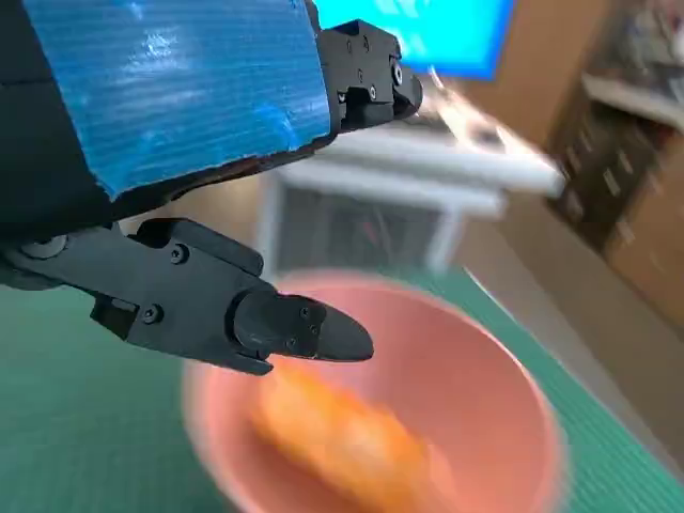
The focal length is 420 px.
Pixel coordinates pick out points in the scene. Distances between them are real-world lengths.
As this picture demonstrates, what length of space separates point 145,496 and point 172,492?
1.5cm

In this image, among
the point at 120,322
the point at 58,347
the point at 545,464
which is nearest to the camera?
the point at 120,322

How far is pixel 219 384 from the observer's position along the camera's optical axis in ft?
0.73

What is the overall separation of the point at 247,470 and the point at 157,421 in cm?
12.2

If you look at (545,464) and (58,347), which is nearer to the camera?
(545,464)

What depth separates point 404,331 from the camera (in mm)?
330

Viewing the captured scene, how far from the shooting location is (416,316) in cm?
33.0

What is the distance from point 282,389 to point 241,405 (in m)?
0.03

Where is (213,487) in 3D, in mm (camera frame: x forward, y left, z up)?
(257, 79, -141)

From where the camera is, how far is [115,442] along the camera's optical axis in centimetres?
26.8

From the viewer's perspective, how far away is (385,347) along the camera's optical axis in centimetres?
33.2

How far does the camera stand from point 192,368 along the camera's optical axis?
336 millimetres

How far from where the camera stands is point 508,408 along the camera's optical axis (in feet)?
0.94

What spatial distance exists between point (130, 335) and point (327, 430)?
17.6cm

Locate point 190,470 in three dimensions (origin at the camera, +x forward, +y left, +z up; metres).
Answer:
(0.263, 0.095, -0.134)

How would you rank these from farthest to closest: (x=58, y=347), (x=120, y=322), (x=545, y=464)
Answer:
(x=58, y=347) > (x=545, y=464) > (x=120, y=322)

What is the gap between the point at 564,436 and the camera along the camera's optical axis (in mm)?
349

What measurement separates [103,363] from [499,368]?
0.984 feet

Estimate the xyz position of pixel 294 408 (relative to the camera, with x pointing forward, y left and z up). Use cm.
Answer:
(23.4, 2.6, -8.4)

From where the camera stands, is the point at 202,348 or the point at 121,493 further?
the point at 121,493

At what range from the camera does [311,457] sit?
221mm

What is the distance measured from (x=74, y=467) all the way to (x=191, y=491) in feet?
0.23
